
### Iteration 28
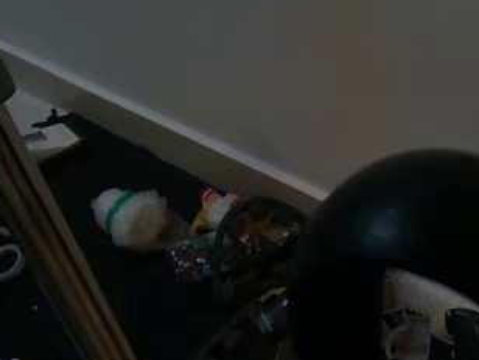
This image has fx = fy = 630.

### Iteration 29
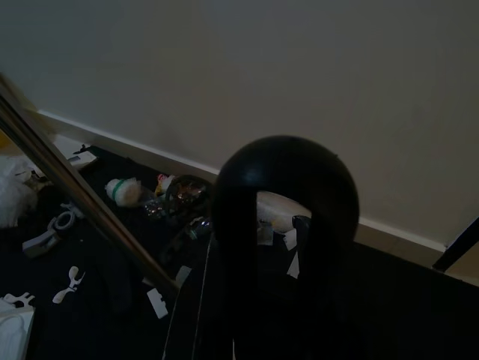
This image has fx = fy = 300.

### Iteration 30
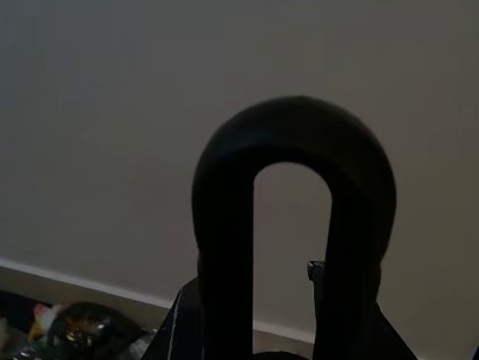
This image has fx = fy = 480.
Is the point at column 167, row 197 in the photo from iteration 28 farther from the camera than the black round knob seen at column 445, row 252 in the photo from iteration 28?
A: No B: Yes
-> B: Yes
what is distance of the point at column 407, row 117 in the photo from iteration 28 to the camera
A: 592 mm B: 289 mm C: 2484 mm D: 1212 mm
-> A: 592 mm
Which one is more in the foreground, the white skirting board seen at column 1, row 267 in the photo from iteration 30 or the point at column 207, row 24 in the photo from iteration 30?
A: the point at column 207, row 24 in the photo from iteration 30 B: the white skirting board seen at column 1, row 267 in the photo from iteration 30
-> A: the point at column 207, row 24 in the photo from iteration 30
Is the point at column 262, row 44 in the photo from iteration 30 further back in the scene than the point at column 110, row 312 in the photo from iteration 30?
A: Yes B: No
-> B: No
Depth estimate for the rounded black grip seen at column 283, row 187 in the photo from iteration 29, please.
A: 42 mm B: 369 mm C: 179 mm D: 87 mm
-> A: 42 mm
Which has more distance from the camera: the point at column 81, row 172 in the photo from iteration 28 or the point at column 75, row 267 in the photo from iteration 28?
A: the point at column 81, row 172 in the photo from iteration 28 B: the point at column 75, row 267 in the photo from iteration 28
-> A: the point at column 81, row 172 in the photo from iteration 28
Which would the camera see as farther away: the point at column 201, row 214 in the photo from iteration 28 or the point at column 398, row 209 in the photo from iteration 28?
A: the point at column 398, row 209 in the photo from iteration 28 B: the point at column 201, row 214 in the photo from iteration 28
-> B: the point at column 201, row 214 in the photo from iteration 28
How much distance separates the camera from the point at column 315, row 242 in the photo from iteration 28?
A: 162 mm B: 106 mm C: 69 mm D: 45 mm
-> C: 69 mm
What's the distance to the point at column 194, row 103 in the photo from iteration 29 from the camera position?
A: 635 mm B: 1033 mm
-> A: 635 mm
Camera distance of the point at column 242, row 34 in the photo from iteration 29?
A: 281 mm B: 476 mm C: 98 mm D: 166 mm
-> B: 476 mm
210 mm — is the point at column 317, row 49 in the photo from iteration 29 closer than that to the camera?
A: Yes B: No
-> B: No
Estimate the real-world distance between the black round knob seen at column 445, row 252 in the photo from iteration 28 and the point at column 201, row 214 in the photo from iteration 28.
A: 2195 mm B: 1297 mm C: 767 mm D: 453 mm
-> C: 767 mm
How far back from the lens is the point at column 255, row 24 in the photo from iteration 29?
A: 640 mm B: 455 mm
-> B: 455 mm
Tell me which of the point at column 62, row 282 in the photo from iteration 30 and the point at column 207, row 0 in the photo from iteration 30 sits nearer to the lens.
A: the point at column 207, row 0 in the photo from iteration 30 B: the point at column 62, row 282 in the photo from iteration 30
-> A: the point at column 207, row 0 in the photo from iteration 30
